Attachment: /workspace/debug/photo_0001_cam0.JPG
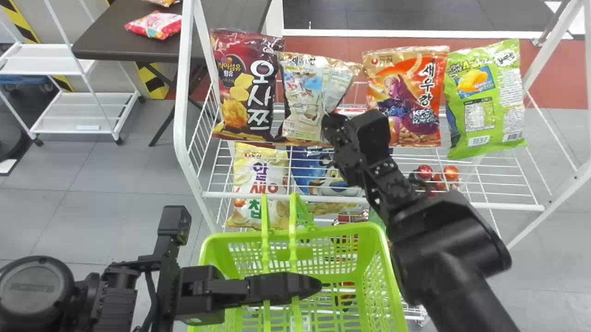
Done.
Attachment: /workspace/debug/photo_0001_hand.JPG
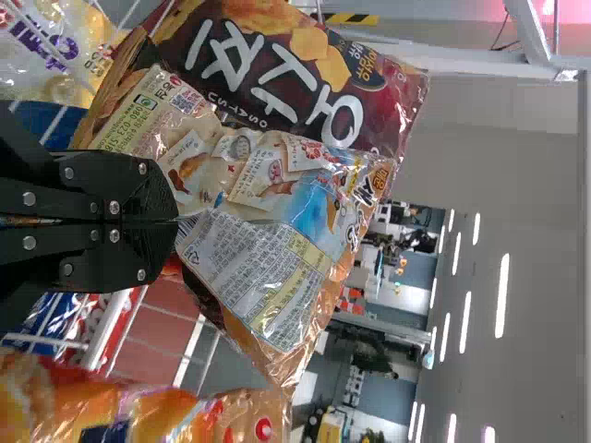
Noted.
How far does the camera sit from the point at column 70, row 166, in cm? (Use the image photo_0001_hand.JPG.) roughly 11.1 cm
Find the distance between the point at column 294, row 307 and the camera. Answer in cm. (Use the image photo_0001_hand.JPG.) roughly 15.7 cm
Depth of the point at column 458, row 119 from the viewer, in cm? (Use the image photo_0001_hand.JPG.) roughly 159.1 cm
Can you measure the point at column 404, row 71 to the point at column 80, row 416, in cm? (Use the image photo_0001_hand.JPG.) roughly 37.2 cm
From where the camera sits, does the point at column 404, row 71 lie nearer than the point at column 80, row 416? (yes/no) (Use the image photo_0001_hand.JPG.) no
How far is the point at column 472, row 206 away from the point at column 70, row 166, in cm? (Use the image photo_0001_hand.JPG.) roughly 212.8 cm
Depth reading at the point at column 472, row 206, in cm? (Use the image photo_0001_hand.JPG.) roughly 198.1 cm
